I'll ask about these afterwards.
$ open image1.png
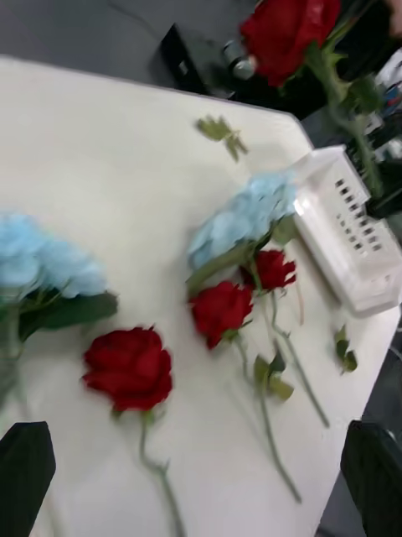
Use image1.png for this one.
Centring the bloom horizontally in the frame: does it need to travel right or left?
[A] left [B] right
B
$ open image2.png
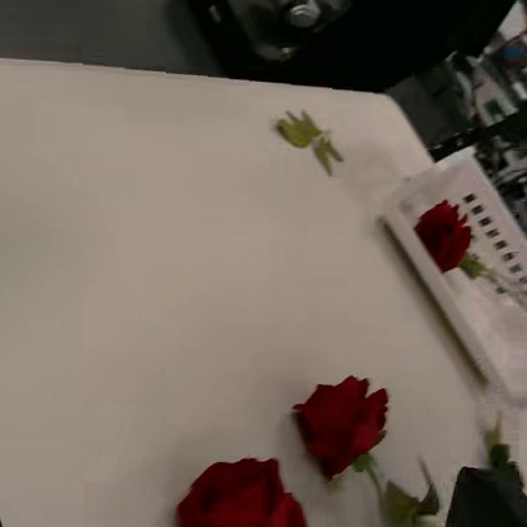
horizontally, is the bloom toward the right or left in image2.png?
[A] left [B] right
B
